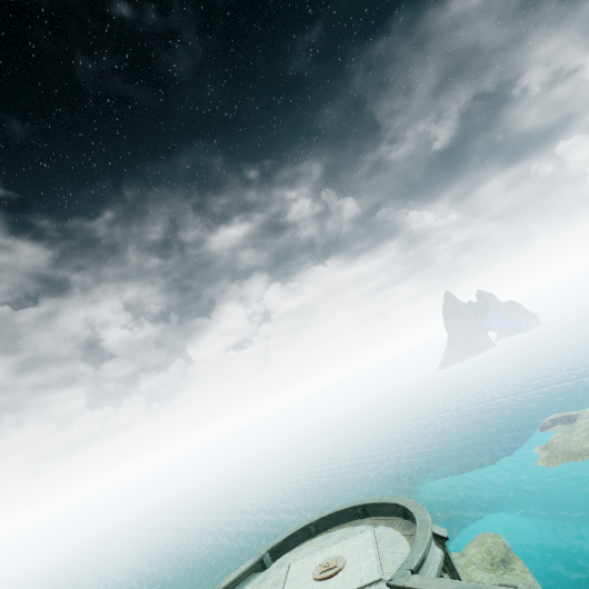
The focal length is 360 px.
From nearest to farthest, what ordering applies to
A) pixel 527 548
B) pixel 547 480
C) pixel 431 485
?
pixel 527 548 → pixel 547 480 → pixel 431 485

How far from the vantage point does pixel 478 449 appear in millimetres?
78427

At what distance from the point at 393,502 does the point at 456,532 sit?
31.6m

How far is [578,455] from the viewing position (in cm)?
4167

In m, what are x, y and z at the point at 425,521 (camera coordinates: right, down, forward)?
(6.53, 11.53, 18.12)

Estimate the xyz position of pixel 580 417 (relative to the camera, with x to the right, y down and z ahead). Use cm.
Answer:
(3793, 1655, 4867)

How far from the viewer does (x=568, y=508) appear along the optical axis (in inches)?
1481

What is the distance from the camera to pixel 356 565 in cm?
1855

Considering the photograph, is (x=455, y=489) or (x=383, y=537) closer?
(x=383, y=537)

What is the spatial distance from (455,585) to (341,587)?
21.9ft

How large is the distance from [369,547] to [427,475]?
54971mm

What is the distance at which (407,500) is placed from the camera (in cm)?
2144

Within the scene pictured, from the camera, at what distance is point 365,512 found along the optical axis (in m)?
24.0

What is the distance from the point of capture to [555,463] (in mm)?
42589

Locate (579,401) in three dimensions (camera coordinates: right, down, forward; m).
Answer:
(62.09, 23.79, 79.99)

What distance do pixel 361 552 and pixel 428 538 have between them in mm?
4838

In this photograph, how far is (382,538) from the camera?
20260 mm

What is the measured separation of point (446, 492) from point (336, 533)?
37949 mm

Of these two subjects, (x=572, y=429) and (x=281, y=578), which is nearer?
(x=281, y=578)

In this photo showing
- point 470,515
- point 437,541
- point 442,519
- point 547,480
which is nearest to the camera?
point 437,541

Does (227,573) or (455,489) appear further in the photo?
(227,573)

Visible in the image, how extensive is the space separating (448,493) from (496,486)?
8691 millimetres

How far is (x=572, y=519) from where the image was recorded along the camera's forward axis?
1405 inches
